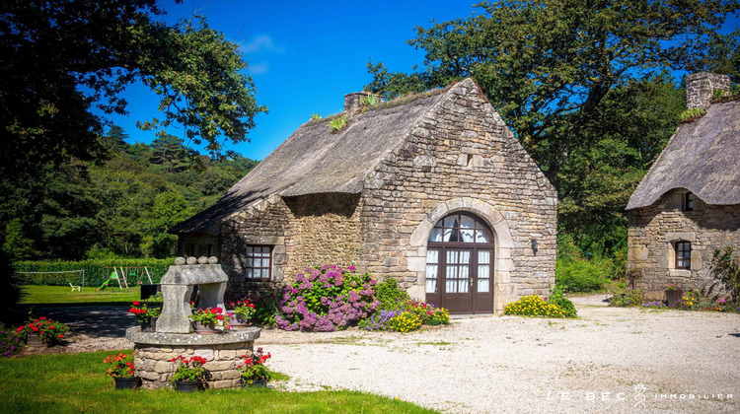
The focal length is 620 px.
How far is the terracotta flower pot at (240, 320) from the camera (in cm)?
835.2
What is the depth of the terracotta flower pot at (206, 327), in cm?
757.0
